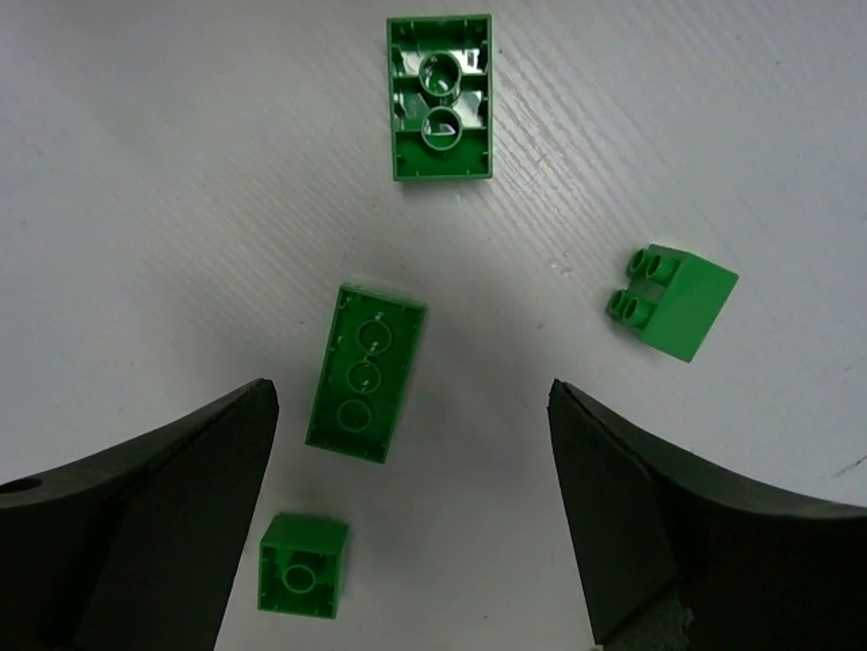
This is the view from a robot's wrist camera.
In which direction, rightward or leftward from the camera, would a sideways sweep of the green brick at (x=669, y=305) bring it into contact with the dark green lego at (x=374, y=326)? leftward
To centre the green brick at (x=669, y=305) by extending the frame, which side should I extend, left or right? right
